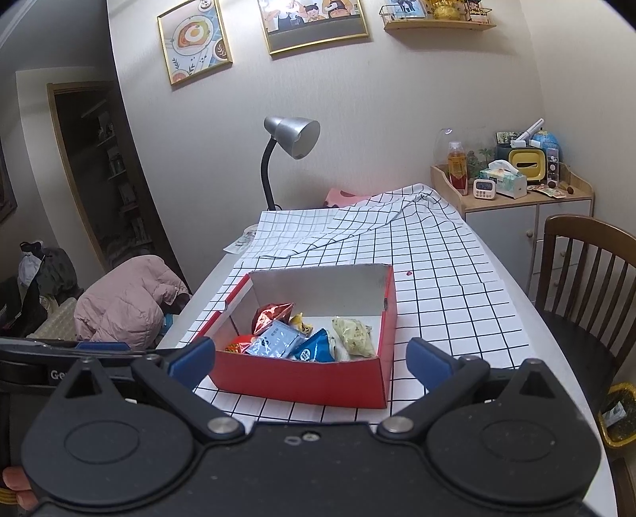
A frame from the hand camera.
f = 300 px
**Question:** Between the spot at column 286, row 39 and the spot at column 549, row 379, what's the distance?
A: 123 centimeters
B: 226 centimeters
**Answer:** A

**Question:** Taking depth into account, what's the distance between the spot at column 355, row 103 and the spot at column 341, row 184?
A: 71 centimeters
B: 7 centimeters
C: 34 centimeters
D: 16 centimeters
**Answer:** C

**Question:** If I'm looking through this camera, how far away is the spot at column 549, row 379?
A: 49 centimeters
B: 6 centimeters
C: 25 centimeters
D: 13 centimeters
**Answer:** B

**Question:** What's the distance from my viewpoint to the spot at column 240, row 227?
A: 456 centimeters
B: 242 centimeters
C: 129 centimeters
**Answer:** C

**Question:** Report the depth value at the spot at column 286, row 39.
A: 87 centimeters
B: 190 centimeters
**Answer:** A

**Question:** Between the spot at column 331, row 330 and the spot at column 317, row 162, which is at greater depth?
A: the spot at column 331, row 330
B: the spot at column 317, row 162
**Answer:** B

**Question:** When you look at this picture and think about how far things are from the camera, which would you say is nearer, the spot at column 355, row 103 or the spot at column 341, row 184?
A: the spot at column 341, row 184
B: the spot at column 355, row 103
**Answer:** B

